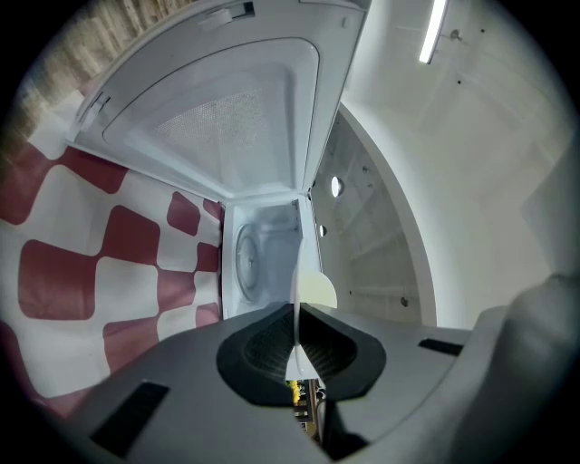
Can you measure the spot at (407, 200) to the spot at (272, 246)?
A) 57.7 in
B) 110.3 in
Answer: A
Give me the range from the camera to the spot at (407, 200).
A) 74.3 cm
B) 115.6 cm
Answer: B
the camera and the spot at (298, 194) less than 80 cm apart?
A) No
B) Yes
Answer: B
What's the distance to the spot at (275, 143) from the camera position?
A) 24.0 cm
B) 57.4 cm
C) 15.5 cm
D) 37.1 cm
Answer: C
